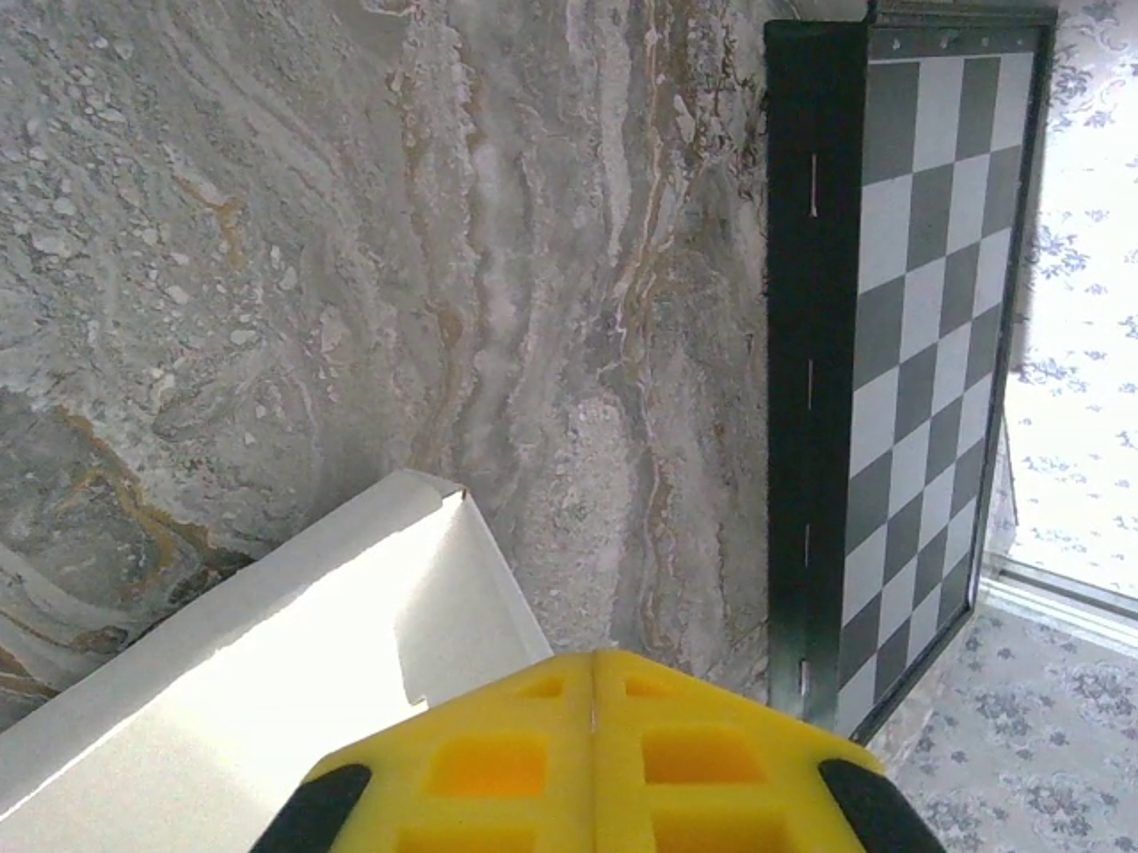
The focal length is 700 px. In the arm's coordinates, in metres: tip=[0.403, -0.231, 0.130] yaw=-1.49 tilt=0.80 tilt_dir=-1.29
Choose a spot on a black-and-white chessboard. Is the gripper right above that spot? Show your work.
Black-and-white chessboard: pixel (902, 123)
Where the gripper would land: (263, 476)
Offset right in the image ≈ 0.228 m
Offset up in the image ≈ 0.091 m
Image right, in the arm's axes = (cos(yaw), sin(yaw)) = (cos(-1.49), sin(-1.49)) = (0.081, -0.997)
Image up, in the arm's axes = (-sin(yaw), cos(yaw)) = (0.997, 0.081)
Move = offset right × image right + offset up × image up = 0.228 × (0.081, -0.997) + 0.091 × (0.997, 0.081) = (0.109, -0.220) m
New position = tip + move = (0.403, -0.231) + (0.109, -0.220) = (0.512, -0.451) m
Length of the move = √(0.109² + (-0.220)²) = 0.246 m
Lined up (within 0.02 m)? 0.246 ≥ 0.02, so no
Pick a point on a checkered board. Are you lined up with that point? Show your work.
Checkered board: pixel (946, 116)
Where the gripper would land: (263, 476)
Offset right in the image ≈ 0.267 m
Offset up in the image ≈ 0.097 m
Image right, in the arm's axes = (cos(yaw), sin(yaw)) = (cos(-1.49), sin(-1.49)) = (0.081, -0.997)
Image up, in the arm's axes = (-sin(yaw), cos(yaw)) = (0.997, 0.081)
Move = offset right × image right + offset up × image up = 0.267 × (0.081, -0.997) + 0.097 × (0.997, 0.081) = (0.118, -0.258) m
New position = tip + move = (0.403, -0.231) + (0.118, -0.258) = (0.521, -0.489) m
Length of the move = √(0.118² + (-0.258)²) = 0.284 m
Lined up (within 0.02 m)? 0.284 ≥ 0.02, so no
